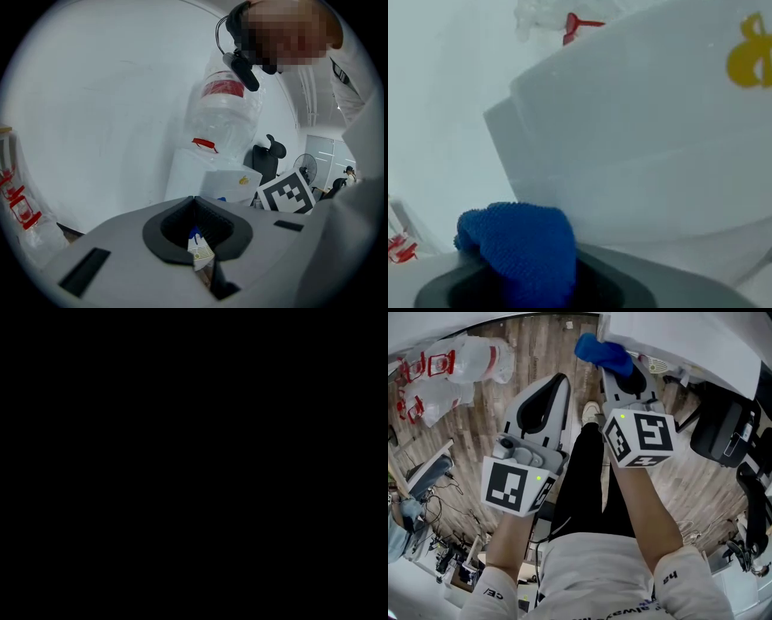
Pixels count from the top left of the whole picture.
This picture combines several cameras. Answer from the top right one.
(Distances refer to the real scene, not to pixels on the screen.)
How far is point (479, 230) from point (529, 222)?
0.024 metres

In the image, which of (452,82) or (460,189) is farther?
(460,189)

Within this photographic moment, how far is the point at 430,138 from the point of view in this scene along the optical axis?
0.476 m

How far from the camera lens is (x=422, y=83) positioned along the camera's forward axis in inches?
16.08

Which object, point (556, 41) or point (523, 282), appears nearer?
point (523, 282)

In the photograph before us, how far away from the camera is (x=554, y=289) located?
0.211 feet

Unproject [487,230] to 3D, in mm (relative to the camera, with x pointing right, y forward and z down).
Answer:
(-40, 67, 35)

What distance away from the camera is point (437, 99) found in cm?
41.6

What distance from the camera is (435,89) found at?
1.325 feet

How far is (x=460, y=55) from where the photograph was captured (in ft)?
1.155

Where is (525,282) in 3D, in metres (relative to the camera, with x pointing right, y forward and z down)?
(-0.020, 0.061, 0.054)

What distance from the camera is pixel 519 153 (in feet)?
0.290

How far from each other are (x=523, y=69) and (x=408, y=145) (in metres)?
0.658

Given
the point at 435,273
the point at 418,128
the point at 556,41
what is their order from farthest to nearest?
the point at 418,128
the point at 556,41
the point at 435,273

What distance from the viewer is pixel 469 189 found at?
50.4 cm

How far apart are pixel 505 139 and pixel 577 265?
0.075m

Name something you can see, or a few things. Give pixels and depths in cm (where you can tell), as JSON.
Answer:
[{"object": "blue cloth", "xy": [525, 262], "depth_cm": 6.3}, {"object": "water dispenser", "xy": [711, 141]}]

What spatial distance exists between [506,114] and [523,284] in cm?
7.9
